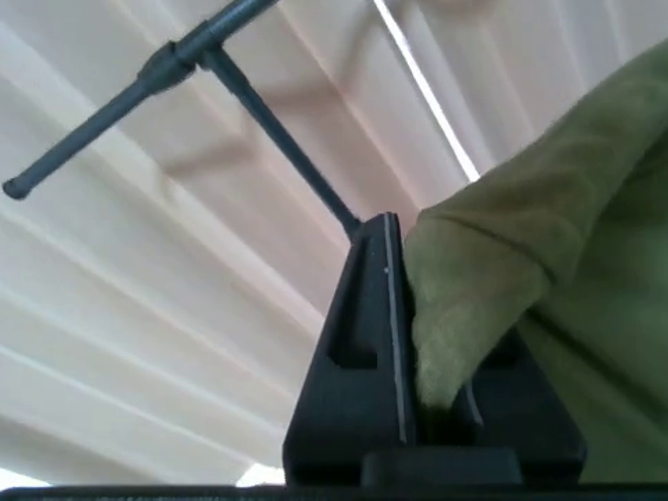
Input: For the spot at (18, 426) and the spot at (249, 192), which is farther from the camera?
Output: The spot at (18, 426).
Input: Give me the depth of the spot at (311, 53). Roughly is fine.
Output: ~66cm.
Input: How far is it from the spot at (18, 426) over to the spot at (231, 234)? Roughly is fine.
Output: ~75cm.
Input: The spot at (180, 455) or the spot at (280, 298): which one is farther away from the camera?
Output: The spot at (180, 455).
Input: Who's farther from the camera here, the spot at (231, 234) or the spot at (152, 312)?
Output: The spot at (152, 312).
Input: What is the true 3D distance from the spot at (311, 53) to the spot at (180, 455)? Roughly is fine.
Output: ~119cm.
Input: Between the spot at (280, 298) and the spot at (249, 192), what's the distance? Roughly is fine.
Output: ~25cm.
